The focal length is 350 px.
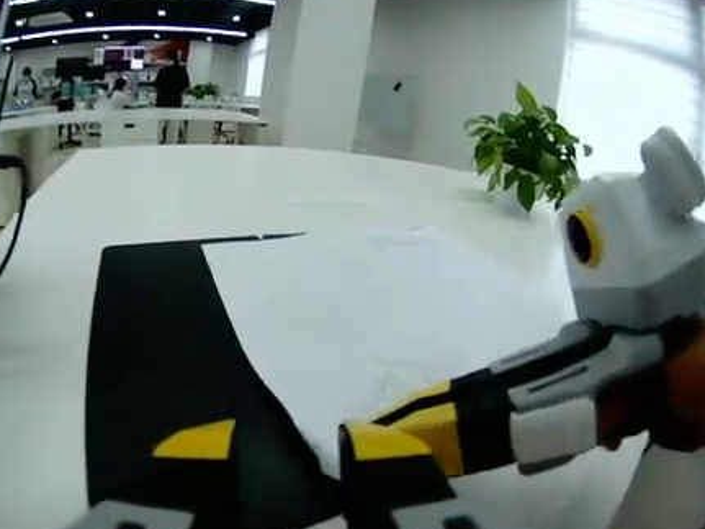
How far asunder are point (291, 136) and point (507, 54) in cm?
205.8

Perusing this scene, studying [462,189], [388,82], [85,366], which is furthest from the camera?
[388,82]

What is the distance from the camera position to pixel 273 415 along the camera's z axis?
183mm

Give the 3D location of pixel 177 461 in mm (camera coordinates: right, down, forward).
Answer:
(-43, 51, 69)

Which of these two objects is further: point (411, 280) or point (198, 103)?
point (198, 103)

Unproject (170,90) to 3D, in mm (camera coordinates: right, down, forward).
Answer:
(-2186, -2218, 3476)

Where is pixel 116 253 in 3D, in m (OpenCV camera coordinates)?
(-0.242, -0.012, 0.296)

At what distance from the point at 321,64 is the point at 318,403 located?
2.975 metres

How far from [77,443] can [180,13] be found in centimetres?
724.5

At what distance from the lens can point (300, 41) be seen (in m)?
2.376

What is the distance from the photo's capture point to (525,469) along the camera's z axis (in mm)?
98

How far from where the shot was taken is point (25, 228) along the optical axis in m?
0.289

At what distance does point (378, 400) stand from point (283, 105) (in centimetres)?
286.6

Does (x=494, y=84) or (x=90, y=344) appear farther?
(x=494, y=84)

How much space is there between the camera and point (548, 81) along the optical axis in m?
2.101

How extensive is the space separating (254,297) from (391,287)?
13.5 cm

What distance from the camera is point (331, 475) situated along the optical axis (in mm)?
154

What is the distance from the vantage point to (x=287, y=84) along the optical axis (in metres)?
2.545

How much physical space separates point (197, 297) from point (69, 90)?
18.912 ft

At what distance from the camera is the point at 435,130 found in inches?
122.01

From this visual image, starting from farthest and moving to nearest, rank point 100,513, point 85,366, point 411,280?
point 411,280, point 85,366, point 100,513

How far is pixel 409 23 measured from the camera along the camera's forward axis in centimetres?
313.9

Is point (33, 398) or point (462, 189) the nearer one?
point (33, 398)
